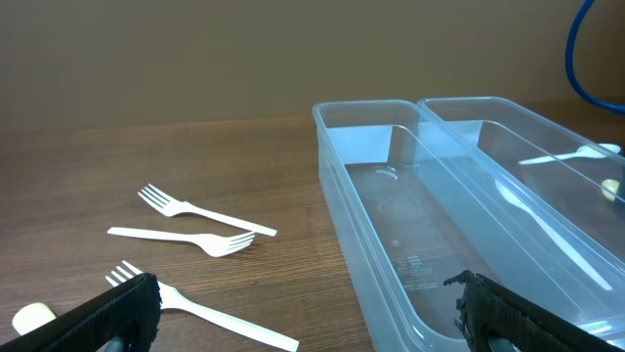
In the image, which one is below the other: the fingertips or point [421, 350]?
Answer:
point [421, 350]
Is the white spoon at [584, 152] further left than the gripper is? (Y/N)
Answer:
N
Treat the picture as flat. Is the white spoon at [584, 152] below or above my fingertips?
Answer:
above
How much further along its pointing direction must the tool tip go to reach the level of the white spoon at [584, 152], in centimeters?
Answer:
23.0 centimetres
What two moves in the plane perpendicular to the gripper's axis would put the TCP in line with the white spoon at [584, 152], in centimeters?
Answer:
27.7 centimetres right, 4.6 centimetres down
